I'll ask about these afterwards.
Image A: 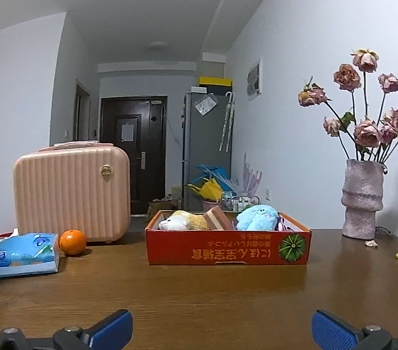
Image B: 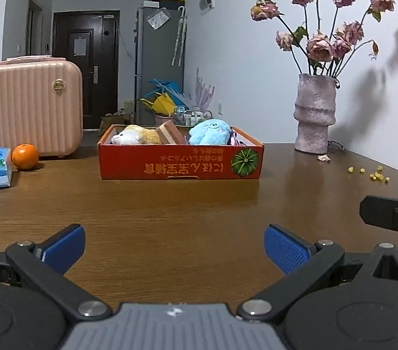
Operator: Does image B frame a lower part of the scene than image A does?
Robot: yes
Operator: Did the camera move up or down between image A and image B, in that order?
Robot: down
